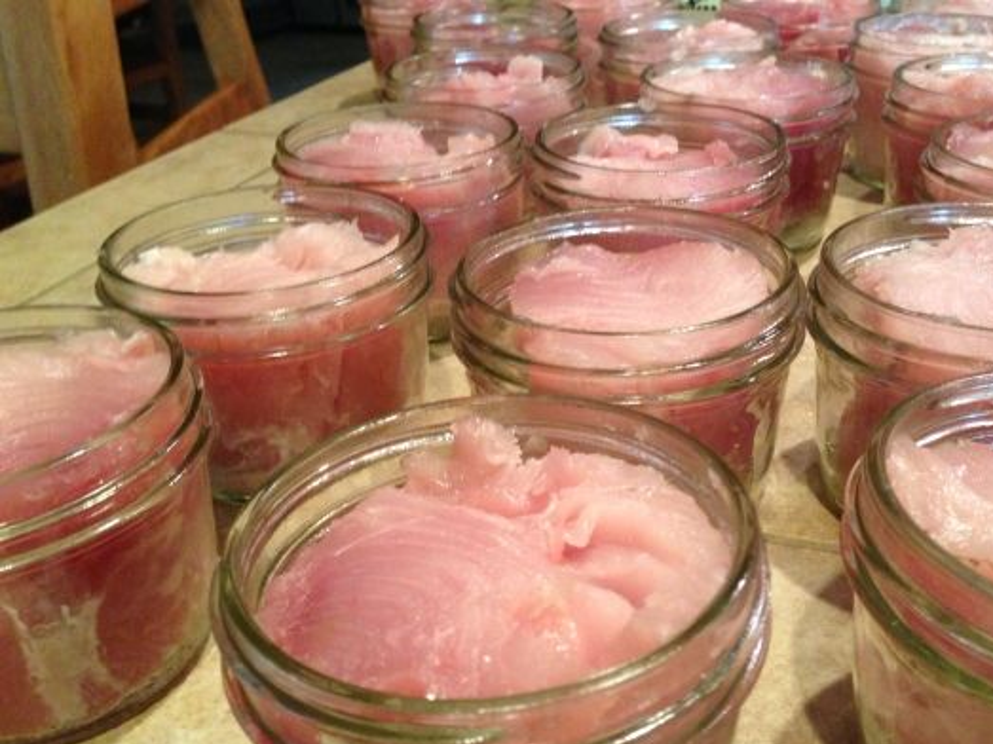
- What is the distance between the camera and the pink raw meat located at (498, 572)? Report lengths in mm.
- approx. 237 mm
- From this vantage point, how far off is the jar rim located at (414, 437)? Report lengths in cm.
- approx. 27 cm
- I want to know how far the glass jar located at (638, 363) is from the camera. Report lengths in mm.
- approx. 296 mm
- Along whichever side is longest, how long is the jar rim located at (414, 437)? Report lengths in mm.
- approx. 80 mm
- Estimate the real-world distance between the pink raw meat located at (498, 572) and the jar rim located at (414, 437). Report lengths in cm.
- approx. 4 cm
